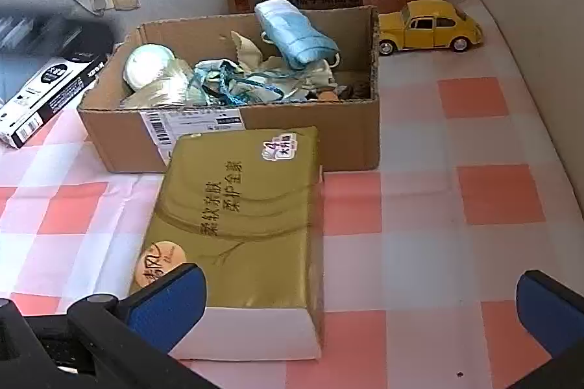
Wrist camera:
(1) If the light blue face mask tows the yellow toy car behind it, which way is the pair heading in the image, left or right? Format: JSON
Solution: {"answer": "left"}
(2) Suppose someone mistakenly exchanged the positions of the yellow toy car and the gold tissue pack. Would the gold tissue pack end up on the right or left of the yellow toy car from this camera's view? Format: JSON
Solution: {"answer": "right"}
